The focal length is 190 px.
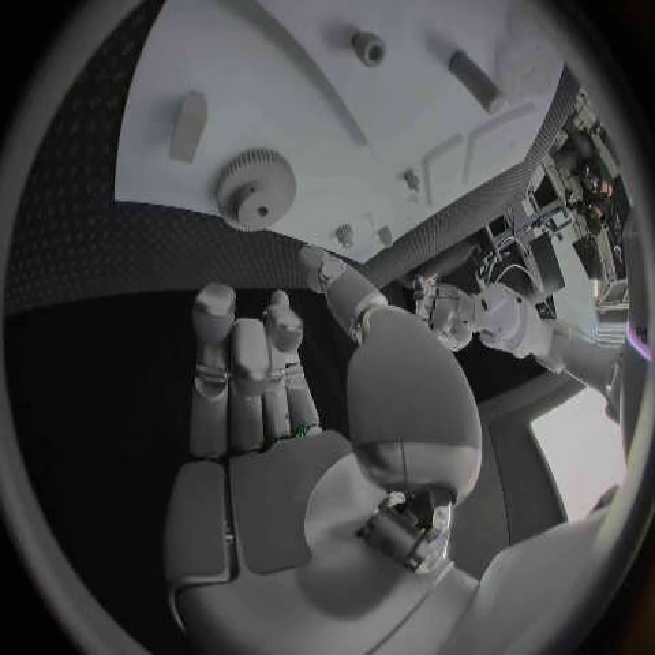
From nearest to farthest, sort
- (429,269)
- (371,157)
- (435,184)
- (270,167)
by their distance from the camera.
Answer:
(270,167), (371,157), (435,184), (429,269)

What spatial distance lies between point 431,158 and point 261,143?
0.170m

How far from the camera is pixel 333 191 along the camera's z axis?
0.163m

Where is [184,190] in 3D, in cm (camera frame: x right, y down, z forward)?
(-9.4, -7.5, 9.2)

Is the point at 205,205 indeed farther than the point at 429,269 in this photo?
No

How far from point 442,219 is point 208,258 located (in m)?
0.432

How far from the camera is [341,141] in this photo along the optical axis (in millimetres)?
113

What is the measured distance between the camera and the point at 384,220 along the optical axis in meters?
0.252

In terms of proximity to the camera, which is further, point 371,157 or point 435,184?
point 435,184

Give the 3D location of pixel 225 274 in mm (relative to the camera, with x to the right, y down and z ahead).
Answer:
(-123, -53, 213)

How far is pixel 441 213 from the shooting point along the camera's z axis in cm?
29.6

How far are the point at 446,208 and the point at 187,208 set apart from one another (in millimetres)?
400

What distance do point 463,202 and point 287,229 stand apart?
0.354 meters

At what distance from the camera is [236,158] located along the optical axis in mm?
94

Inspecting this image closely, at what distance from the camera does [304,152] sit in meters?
0.112

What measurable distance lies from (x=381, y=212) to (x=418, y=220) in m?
0.116

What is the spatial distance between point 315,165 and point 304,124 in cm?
3.6

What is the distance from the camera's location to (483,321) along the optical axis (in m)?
0.270

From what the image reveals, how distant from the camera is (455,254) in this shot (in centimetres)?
127.5

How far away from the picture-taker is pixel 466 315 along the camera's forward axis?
29.4 cm

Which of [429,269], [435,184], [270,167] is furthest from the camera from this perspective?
[429,269]

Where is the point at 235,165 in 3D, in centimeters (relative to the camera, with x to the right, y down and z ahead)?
(-5.6, -8.3, 9.4)

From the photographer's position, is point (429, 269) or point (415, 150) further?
point (429, 269)
